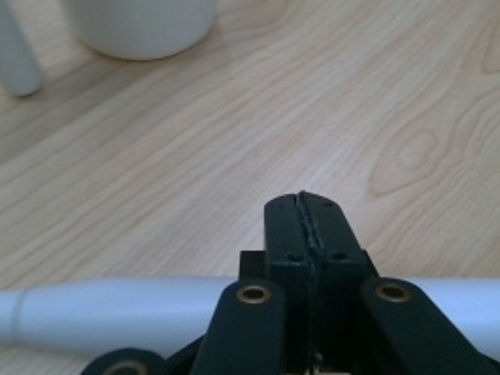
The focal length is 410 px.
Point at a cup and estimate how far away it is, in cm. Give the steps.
Location: (138, 19)
Opposite edges: (66, 19), (212, 19)
Apparent size = 212 - 66 = 146 px
Actual size ~ 6.2 cm
Distance from the camera = focal length * actual size / apparent size = 410 * 6.2 / 146 = 17.4 cm
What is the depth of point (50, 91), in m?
0.172
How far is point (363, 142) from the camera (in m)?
0.174
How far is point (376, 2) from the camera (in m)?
0.217
